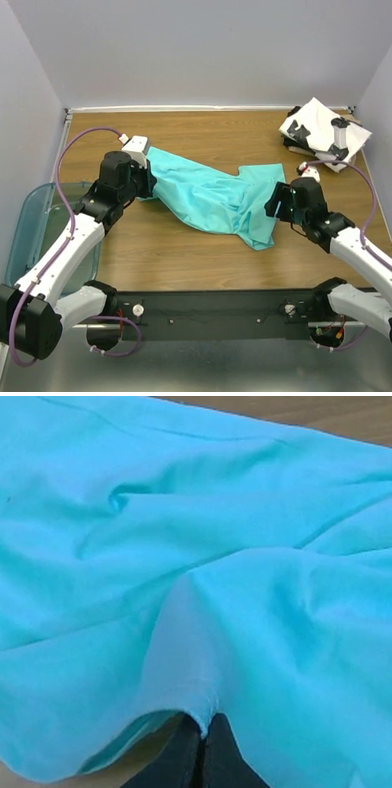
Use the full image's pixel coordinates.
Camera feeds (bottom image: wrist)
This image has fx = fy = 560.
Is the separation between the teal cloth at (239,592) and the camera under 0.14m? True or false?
false
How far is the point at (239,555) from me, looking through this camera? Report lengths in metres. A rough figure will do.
Approximately 0.33m.
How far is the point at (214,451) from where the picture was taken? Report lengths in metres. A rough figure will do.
0.35m or so.
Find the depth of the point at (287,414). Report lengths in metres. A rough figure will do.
The point at (287,414) sits about 0.39m away.
